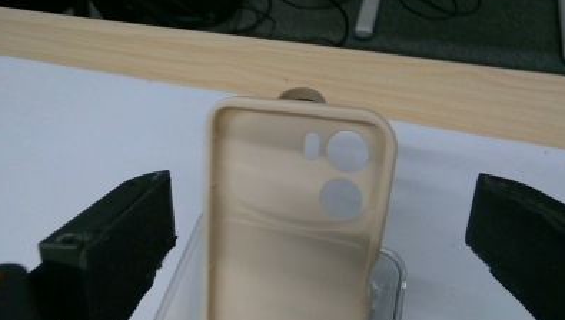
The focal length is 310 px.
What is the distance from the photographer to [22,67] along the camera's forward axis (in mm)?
348

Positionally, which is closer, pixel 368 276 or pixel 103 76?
pixel 368 276

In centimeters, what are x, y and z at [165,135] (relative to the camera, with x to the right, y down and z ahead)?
(-10.3, -2.2, 27.6)

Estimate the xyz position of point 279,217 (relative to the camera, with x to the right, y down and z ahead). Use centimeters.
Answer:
(-0.1, 2.7, 14.7)

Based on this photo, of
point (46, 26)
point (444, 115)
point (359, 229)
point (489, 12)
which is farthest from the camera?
point (489, 12)

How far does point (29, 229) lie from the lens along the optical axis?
25.5 cm

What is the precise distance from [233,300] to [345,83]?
19.7cm

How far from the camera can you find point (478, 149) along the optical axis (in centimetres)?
22.6

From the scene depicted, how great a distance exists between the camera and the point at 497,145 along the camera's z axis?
226mm

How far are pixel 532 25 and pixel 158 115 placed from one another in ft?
4.641

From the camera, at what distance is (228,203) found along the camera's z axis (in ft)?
0.492

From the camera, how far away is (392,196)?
22.0cm

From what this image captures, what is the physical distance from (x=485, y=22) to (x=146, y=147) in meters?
1.367

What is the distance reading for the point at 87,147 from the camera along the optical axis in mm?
283

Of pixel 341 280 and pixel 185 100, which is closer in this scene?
pixel 341 280

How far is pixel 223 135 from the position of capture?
0.144 meters

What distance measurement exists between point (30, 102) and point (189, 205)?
0.224 metres

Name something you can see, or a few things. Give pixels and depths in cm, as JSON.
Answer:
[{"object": "bin", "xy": [391, 282], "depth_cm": 19.5}, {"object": "case", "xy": [293, 223], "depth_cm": 14.5}]
